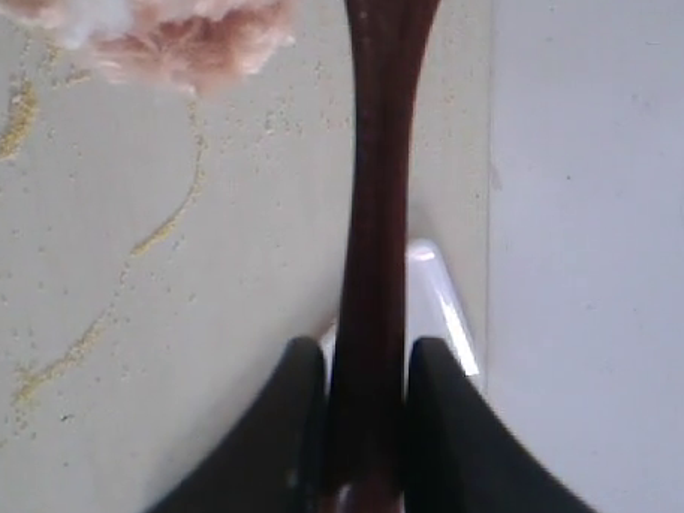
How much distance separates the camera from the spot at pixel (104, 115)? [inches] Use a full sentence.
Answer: The depth of the spot at pixel (104, 115) is 12.9 inches.
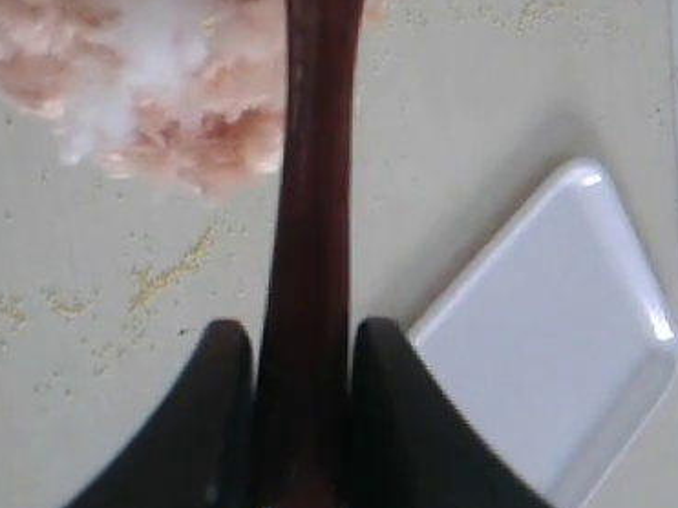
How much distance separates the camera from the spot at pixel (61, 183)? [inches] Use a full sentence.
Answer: The depth of the spot at pixel (61, 183) is 13.6 inches.
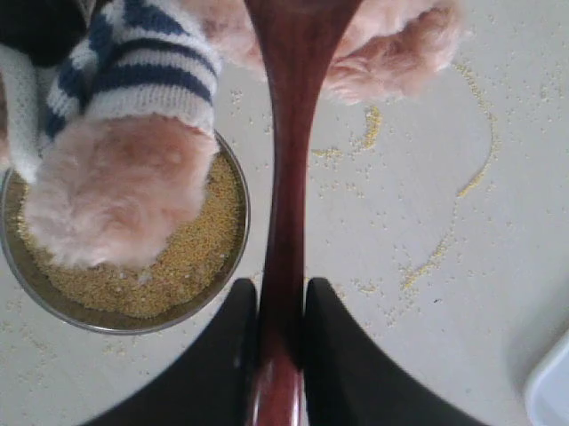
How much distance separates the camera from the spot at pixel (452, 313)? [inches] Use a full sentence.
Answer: The depth of the spot at pixel (452, 313) is 13.2 inches.
